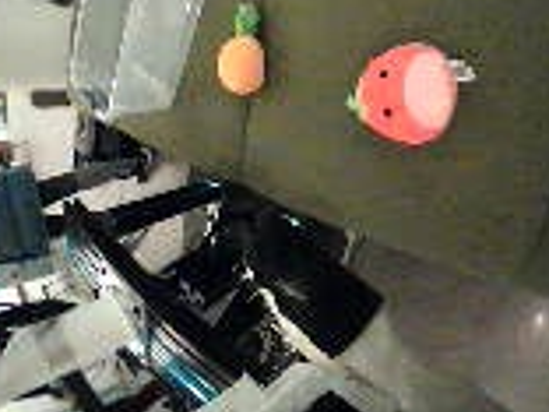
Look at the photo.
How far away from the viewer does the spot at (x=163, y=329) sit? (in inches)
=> 15.4in
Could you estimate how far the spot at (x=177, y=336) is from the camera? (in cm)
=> 37.5cm
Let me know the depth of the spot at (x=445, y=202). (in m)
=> 0.383m
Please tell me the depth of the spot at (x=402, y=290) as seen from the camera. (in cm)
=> 94.2cm
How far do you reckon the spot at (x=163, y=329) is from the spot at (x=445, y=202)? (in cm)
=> 46.7cm
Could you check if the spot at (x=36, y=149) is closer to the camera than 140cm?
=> nope
